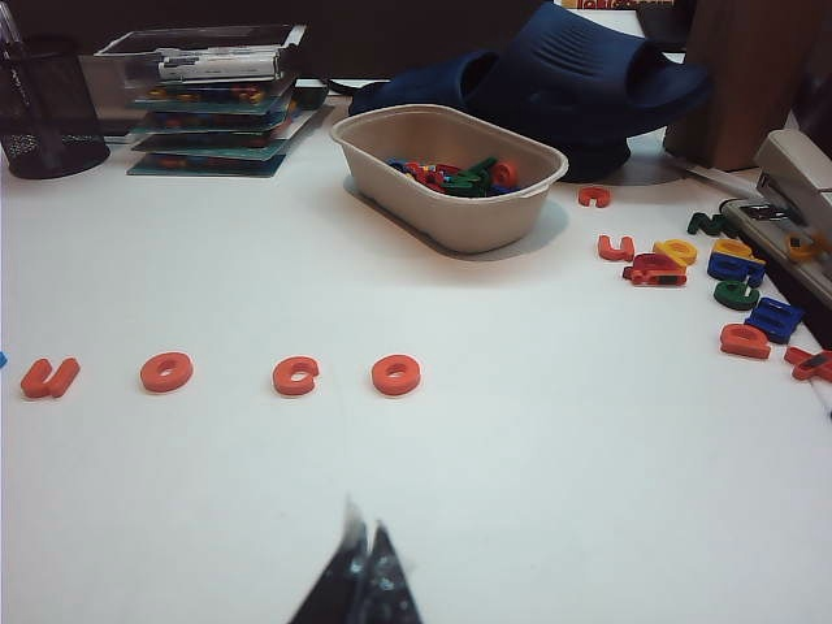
1. What's the left-right separation from the fingertips to the stapler @ column 787, row 224 (cm)? Roughly is fine. Format: JSON Use signs: + is right.
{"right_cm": 25}
